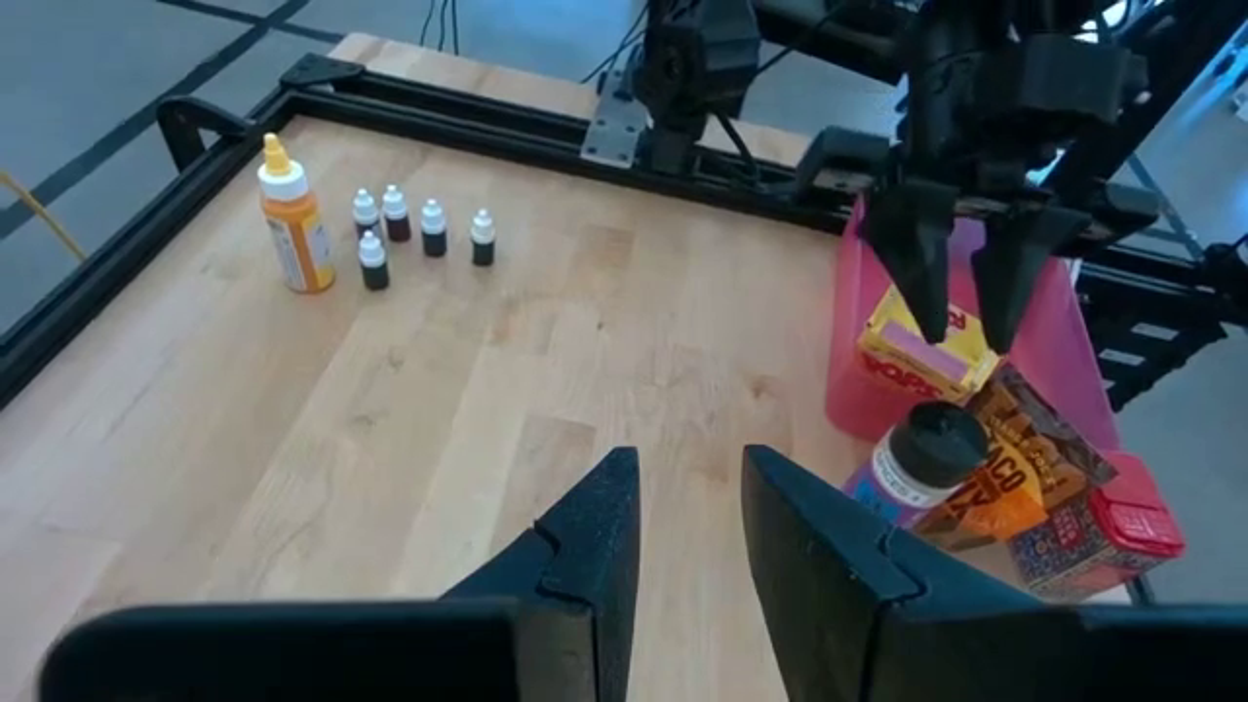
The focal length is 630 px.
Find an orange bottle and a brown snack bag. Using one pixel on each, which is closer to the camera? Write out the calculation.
Orange bottle: pixel (293, 215), depth ≈ 41.3 cm
Brown snack bag: pixel (1007, 459), depth ≈ 36.2 cm
Depths: 36.2 < 41.3
Closer to the camera: brown snack bag
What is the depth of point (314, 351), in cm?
43.3
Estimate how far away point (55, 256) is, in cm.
147.2
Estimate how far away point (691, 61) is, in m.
0.523
